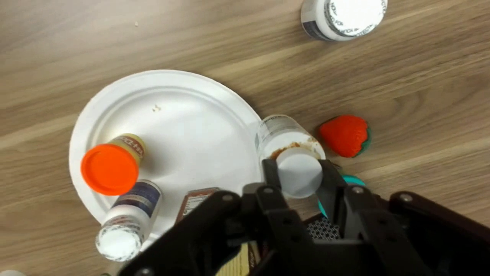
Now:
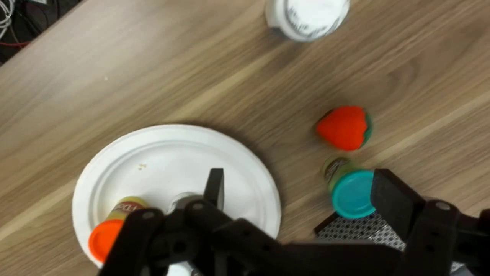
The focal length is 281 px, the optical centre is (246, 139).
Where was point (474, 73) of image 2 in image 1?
[469, 120]
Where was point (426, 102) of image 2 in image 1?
[420, 135]
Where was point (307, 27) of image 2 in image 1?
[341, 24]
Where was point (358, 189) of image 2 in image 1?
hidden
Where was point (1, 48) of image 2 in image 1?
out of view
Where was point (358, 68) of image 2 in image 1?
[369, 85]
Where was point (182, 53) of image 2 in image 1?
[216, 23]
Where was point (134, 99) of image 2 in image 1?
[157, 53]
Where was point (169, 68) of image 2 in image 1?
[199, 34]
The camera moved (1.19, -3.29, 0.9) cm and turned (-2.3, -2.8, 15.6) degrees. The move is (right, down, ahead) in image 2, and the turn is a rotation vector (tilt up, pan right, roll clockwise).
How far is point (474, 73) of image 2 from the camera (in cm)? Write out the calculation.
Match in image 1: (469, 120)
Lens distortion: small
With the camera's turn undone = (469, 120) rotated by (2.3, 2.8, -15.6) degrees = (478, 44)
Parallax in y = 44 − 73 = -29 px
Pixels from centre = 44 − 139 = -95 px
Depth = (focal length × move down − pixels from centre × move ahead) / parallax = (281 × (-3.29) − (-95) × 0.9) / (-29) = (-924.49 − (-85.5)) / (-29) = -838.99 / (-29) = 28.9 cm
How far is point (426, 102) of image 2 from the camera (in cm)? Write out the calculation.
Match in image 1: (420, 135)
Lens distortion: small
With the camera's turn undone = (420, 135) rotated by (2.3, 2.8, -15.6) degrees = (431, 73)
Parallax in y = 73 − 102 = -29 px
Pixels from centre = 73 − 139 = -66 px
Depth = (focal length × move down − pixels from centre × move ahead) / parallax = (281 × (-3.29) − (-66) × 0.9) / (-29) = (-924.49 − (-59.4)) / (-29) = -865.09 / (-29) = 29.8 cm
